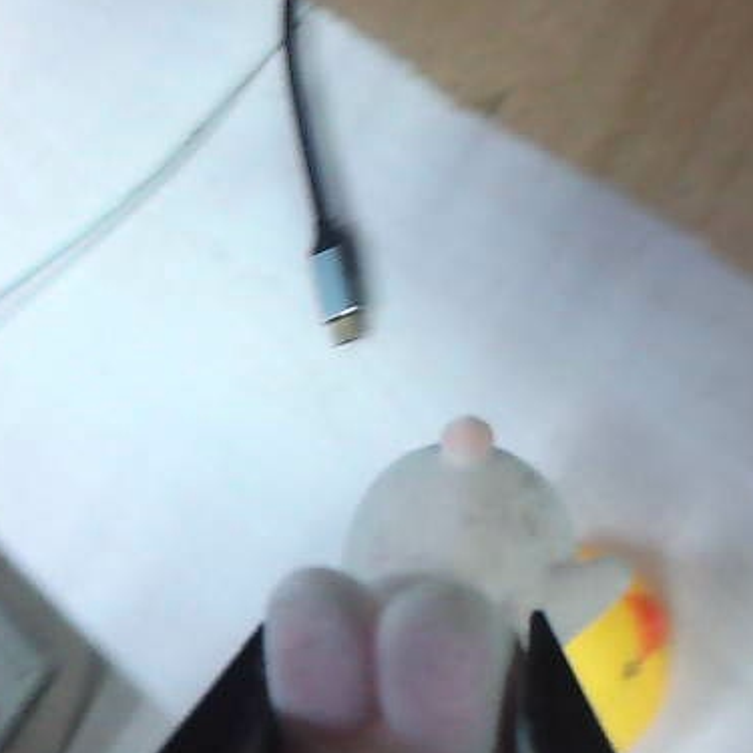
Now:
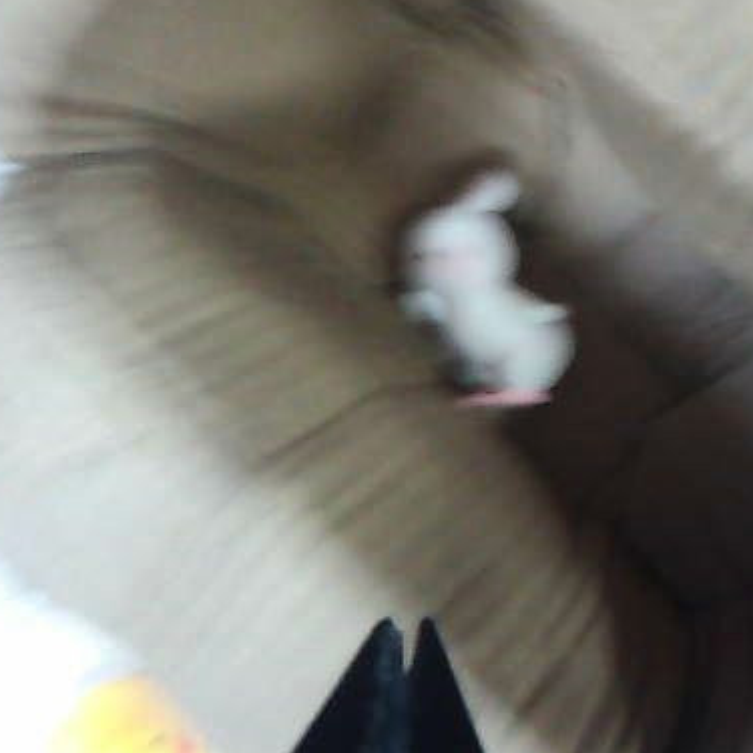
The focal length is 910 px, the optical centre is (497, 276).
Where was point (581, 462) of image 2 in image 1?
out of view
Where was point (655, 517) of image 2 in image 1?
out of view
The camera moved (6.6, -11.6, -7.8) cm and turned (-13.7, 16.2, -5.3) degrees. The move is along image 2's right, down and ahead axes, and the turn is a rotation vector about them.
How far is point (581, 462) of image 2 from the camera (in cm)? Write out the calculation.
Match in image 1: out of view, so can't triangulate
Depth ~ 28.3 cm
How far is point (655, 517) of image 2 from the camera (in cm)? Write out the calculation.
Match in image 1: out of view, so can't triangulate
Depth ~ 27.7 cm
